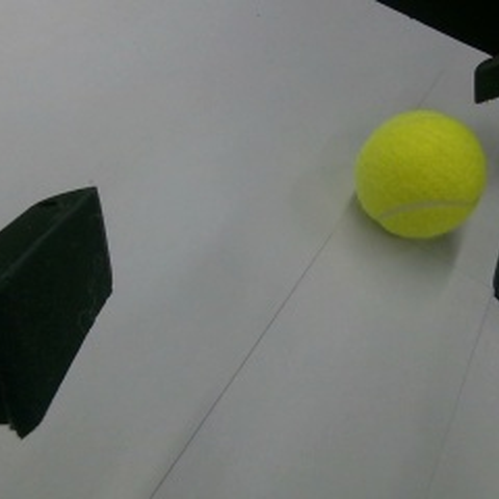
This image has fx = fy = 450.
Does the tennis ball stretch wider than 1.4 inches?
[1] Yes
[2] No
1
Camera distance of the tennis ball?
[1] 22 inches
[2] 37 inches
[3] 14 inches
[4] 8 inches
4
